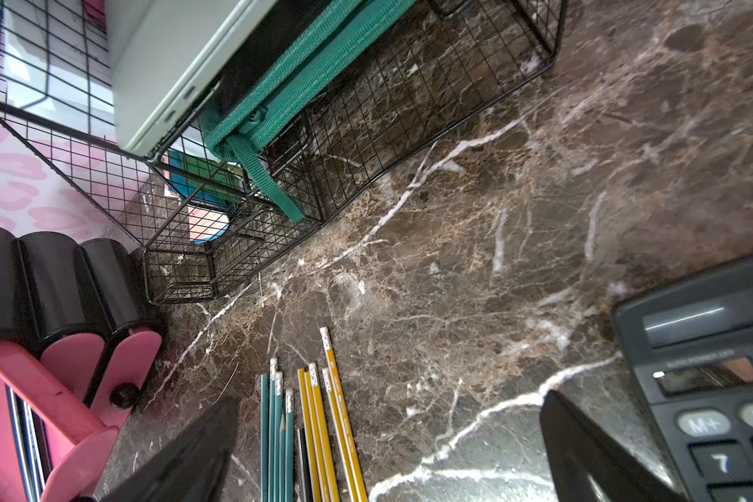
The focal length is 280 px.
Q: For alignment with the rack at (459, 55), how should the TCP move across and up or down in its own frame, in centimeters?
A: Right 6.4 centimeters; up 11.9 centimeters
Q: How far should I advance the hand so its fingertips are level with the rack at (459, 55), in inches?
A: 8.3 inches
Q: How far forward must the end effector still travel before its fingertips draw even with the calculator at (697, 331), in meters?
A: 0.039 meters
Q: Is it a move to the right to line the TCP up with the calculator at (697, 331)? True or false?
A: True
